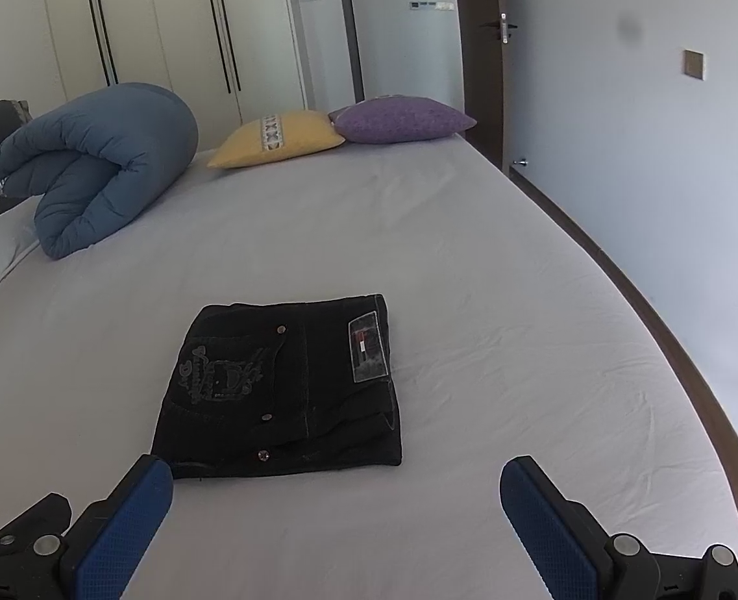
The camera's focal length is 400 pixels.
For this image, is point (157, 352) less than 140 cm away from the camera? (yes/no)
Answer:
yes
